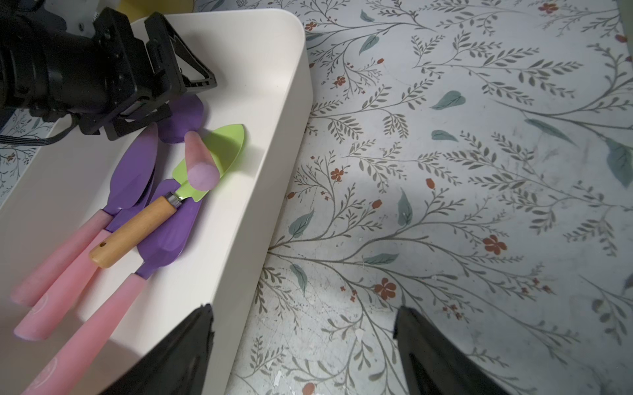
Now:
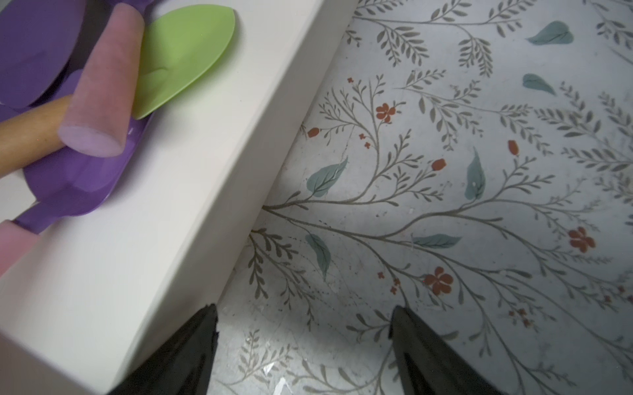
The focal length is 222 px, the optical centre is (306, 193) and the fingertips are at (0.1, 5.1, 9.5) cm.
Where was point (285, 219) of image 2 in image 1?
[275, 255]
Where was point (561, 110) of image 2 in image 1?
[464, 151]
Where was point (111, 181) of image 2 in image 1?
[183, 242]
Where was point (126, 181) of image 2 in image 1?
[190, 242]
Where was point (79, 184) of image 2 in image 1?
[165, 247]
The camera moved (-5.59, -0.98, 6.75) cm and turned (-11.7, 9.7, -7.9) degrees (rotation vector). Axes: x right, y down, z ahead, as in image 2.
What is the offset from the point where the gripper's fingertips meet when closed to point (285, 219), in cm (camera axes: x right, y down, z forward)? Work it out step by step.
Match in image 1: (275, 255)
Lens distortion: small
With the camera's turn undone = (275, 255) rotated by (11.7, -9.7, 7.9) degrees = (232, 202)
Disparity in x = 232 - 285 = -53 px
Pixels from centre = 232 - 306 = -74 px
Depth = (focal length * move right - pixels from centre * move ahead) / disparity = (222 * (-5.59) - (-74) * 6.75) / (-53) = (-1240.98 - (-499.5)) / (-53) = -741.48 / (-53) = 14.0 cm
Right of the camera ~ -1.4 cm
Down from the camera ~ 1.5 cm
From the fingertips = (right, down, depth) - fingertips = (-1.4, 1.5, 14.0) - (0.1, 5.1, 9.5) = (-1.5, -3.6, 4.5) cm
Between the fingers? no
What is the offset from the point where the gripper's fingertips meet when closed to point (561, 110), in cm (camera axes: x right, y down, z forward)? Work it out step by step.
Match in image 1: (464, 151)
Lens distortion: small
With the camera's turn undone = (464, 151) rotated by (11.7, -9.7, 7.9) degrees = (426, 128)
Disparity in x = 426 - 561 = -135 px
Pixels from centre = 426 - 306 = 120 px
Depth = (focal length * move right - pixels from centre * move ahead) / disparity = (222 * (-5.59) - 120 * 6.75) / (-135) = (-1240.98 - 810) / (-135) = -2050.98 / (-135) = 15.2 cm
Right of the camera ~ 17.6 cm
Down from the camera ~ -5.3 cm
From the fingertips = (right, down, depth) - fingertips = (17.6, -5.3, 15.2) - (0.1, 5.1, 9.5) = (17.5, -10.4, 5.7) cm
Between the fingers? no
